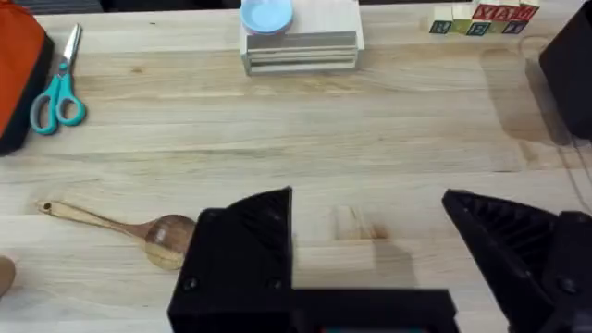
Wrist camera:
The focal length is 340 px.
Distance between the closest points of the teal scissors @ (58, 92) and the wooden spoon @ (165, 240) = 108 millimeters
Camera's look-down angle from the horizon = 69°
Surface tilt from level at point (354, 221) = 0°
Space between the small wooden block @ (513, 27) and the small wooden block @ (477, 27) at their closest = 30 millimeters
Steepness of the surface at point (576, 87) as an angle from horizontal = 85°
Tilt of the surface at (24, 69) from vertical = 28°
